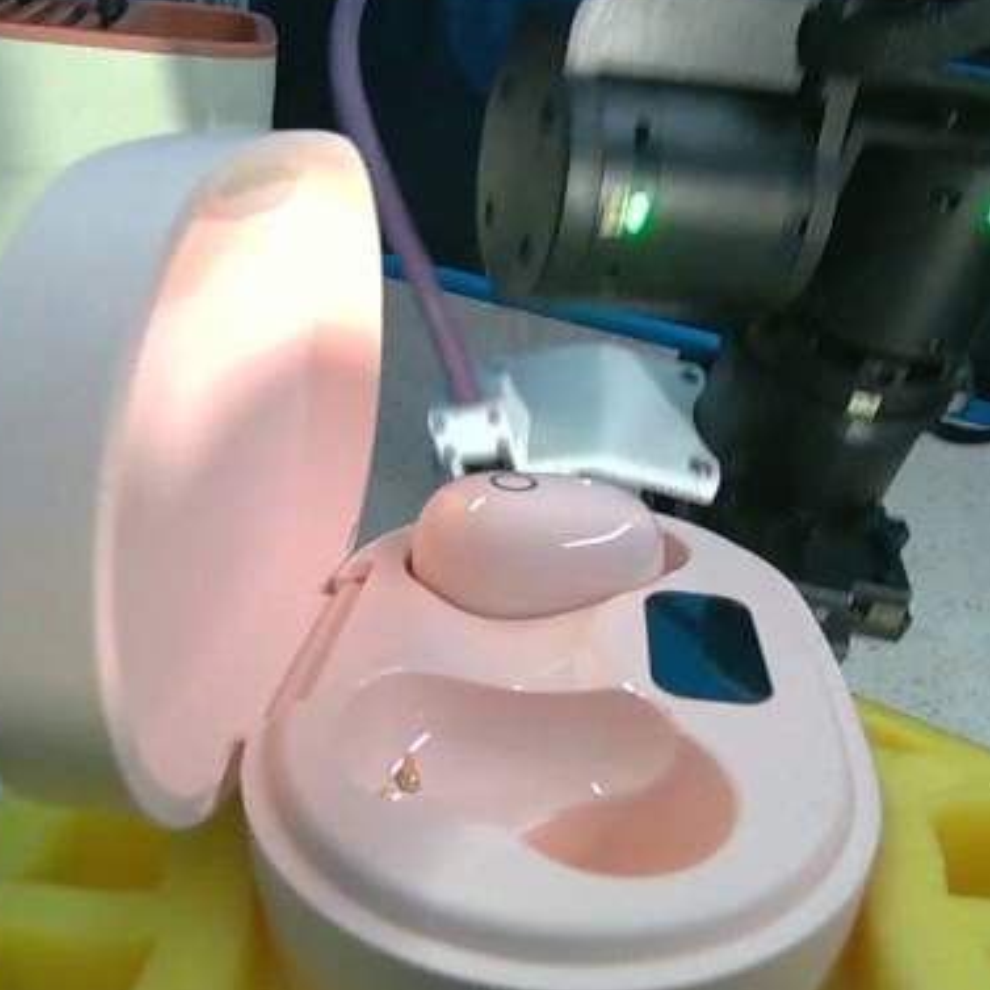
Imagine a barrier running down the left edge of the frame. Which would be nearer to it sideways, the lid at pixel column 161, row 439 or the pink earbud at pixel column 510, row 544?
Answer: the lid
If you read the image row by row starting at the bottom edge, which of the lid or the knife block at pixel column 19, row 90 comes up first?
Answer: the lid
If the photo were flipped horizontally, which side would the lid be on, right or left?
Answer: right
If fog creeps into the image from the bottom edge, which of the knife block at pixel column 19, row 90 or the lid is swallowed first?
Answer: the lid
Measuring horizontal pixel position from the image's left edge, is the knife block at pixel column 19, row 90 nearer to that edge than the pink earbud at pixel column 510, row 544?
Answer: yes
